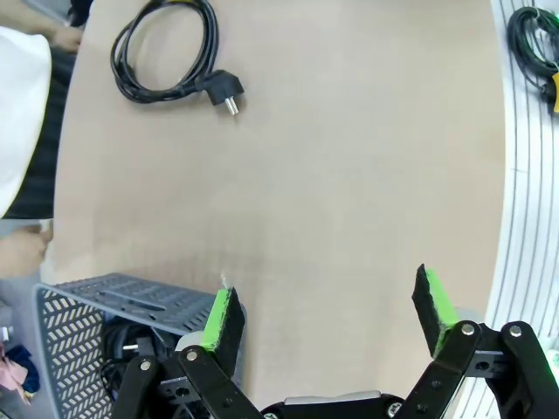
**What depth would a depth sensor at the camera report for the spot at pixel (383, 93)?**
317 mm

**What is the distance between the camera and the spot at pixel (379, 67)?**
316 mm

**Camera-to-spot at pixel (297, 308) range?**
340 mm

